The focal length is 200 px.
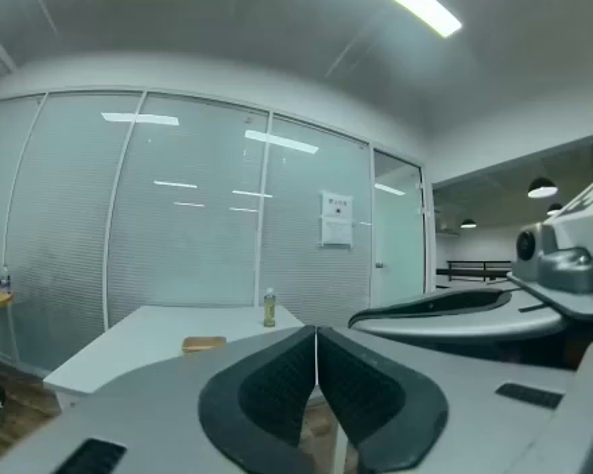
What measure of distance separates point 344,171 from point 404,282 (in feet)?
4.475

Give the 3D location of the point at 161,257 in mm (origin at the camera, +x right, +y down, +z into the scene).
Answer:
(-935, 147, 1275)

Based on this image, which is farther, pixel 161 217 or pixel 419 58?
pixel 419 58

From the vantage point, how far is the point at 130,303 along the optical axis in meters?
1.166

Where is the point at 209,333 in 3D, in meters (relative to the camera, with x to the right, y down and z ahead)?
(-0.431, 0.475, 0.920)

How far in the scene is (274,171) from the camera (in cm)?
161.3

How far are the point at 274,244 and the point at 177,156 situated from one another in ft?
3.274

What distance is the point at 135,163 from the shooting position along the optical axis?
4.067ft

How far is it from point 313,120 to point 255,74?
0.729m

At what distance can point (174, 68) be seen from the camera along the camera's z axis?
1.354 meters

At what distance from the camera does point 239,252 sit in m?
1.473

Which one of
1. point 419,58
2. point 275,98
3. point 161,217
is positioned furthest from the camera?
point 419,58

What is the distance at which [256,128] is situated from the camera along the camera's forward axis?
62.73 inches

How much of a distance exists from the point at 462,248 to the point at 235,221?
6127mm

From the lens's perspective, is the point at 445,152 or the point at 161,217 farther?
the point at 445,152

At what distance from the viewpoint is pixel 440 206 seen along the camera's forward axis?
14.275ft

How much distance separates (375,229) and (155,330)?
1878 millimetres

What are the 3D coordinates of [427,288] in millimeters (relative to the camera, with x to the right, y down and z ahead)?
(1561, 634, 2120)

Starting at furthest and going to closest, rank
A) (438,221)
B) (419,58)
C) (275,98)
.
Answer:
(438,221) > (419,58) > (275,98)

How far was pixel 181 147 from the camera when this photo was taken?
1369 millimetres

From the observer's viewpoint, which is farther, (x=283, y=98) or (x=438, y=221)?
(x=438, y=221)

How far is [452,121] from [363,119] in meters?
1.322

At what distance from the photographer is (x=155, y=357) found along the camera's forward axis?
0.613 meters
